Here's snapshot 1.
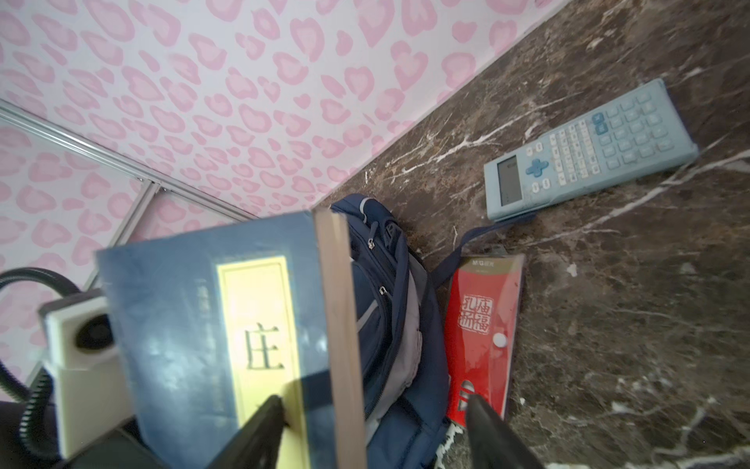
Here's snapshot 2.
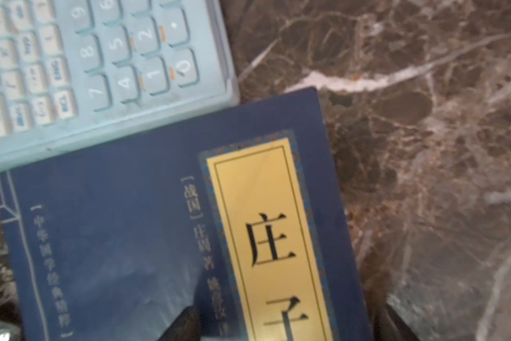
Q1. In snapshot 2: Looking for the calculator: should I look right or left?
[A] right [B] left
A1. [B]

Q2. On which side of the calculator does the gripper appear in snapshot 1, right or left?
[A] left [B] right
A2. [A]

